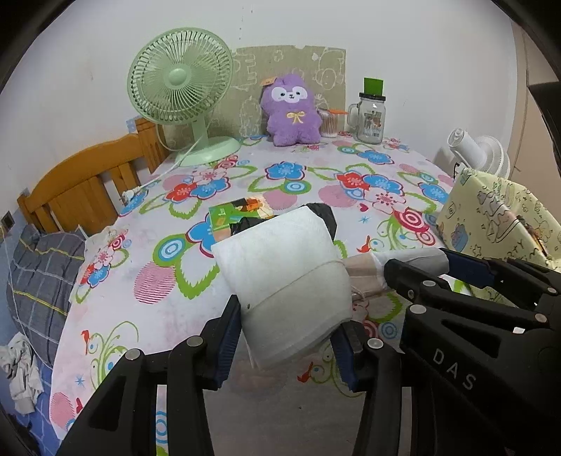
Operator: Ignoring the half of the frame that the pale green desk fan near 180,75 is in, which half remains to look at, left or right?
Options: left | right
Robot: right
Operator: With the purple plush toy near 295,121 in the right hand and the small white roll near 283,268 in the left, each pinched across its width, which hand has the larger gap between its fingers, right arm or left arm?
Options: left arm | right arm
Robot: right arm
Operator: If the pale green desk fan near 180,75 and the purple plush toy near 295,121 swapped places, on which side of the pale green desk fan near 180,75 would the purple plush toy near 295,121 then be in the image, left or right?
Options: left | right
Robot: left
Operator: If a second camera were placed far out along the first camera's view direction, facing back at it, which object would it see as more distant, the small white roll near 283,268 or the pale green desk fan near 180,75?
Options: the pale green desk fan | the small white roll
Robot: the small white roll
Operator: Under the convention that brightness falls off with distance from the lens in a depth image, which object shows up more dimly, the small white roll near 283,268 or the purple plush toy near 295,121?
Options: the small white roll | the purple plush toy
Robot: the purple plush toy
